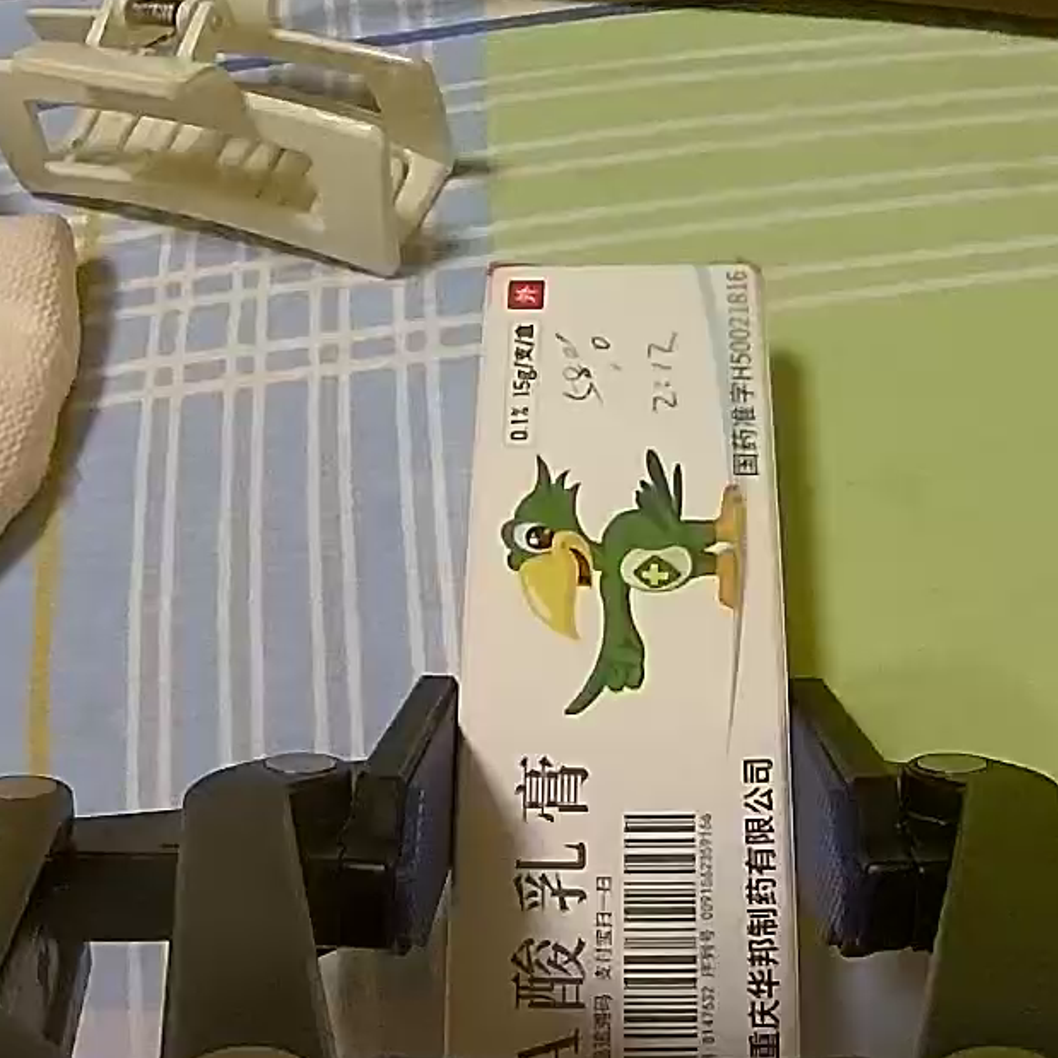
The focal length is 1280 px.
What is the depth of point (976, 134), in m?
0.224
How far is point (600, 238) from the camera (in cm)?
21.6
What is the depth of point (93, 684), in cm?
18.0
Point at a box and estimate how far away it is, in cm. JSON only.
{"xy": [619, 785], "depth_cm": 12.9}
